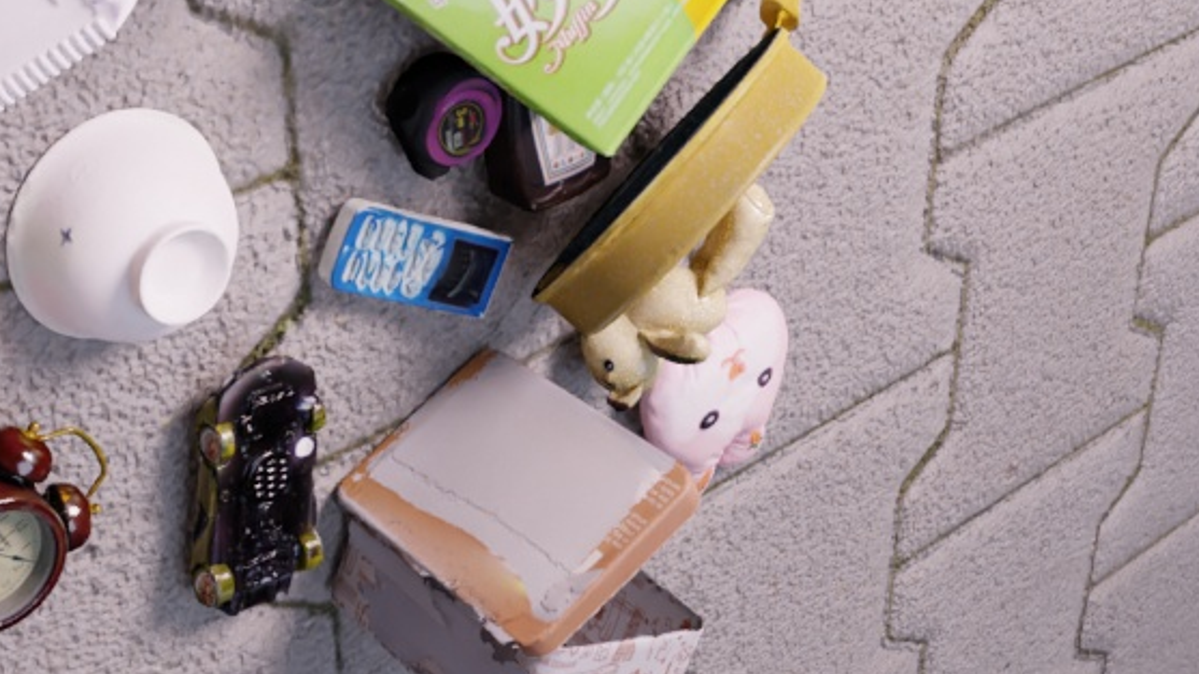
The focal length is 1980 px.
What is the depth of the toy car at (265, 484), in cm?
104.1
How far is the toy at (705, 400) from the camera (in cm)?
126.9
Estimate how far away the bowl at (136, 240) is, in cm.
92.3
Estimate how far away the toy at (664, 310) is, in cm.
115.7
